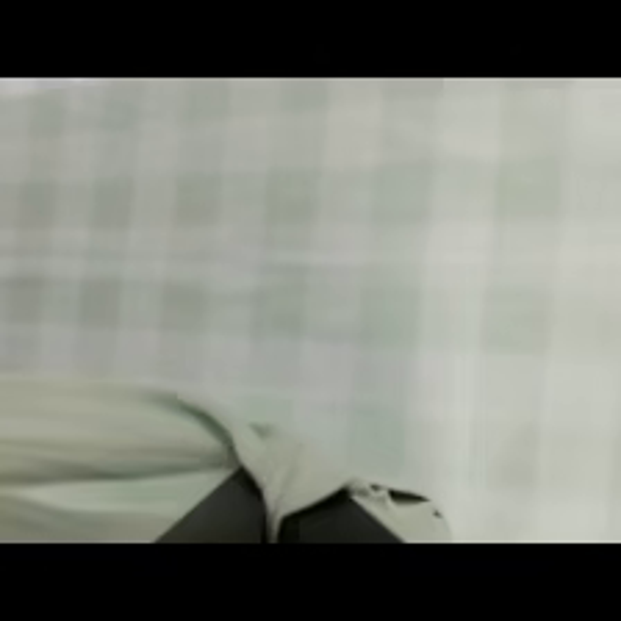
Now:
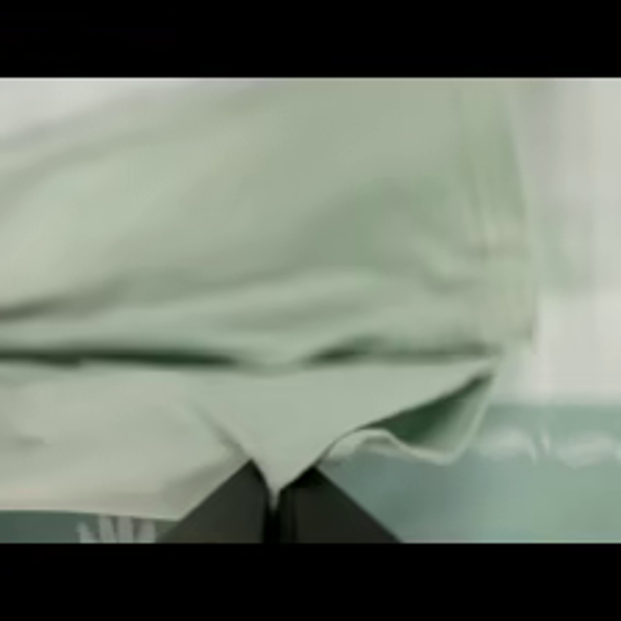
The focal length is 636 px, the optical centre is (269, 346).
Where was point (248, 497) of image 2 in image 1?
on the gripper
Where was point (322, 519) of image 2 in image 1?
on the gripper
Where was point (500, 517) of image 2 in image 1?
out of view
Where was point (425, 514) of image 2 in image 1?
out of view
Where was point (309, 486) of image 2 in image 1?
on the gripper
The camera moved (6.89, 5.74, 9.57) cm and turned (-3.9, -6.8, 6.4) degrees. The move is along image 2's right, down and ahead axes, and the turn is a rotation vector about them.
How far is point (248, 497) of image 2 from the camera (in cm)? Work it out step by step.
Same point in image 1: it moves with the camera, so can't triangulate
Depth by eye: about 15.6 cm
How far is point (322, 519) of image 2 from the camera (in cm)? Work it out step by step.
Same point in image 1: it moves with the camera, so can't triangulate
Depth by eye: about 14.3 cm
